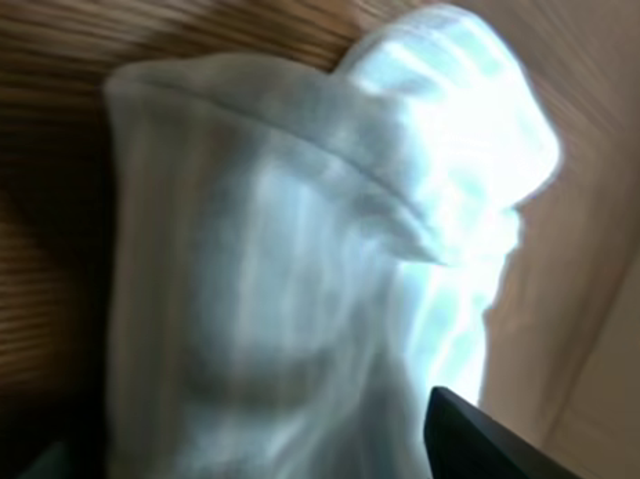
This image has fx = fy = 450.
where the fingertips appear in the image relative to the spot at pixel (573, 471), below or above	above
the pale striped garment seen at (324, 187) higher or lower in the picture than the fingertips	higher
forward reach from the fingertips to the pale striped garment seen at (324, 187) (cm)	2
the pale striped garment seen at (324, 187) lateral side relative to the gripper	right
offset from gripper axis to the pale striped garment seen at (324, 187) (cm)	right by 1, then up by 4
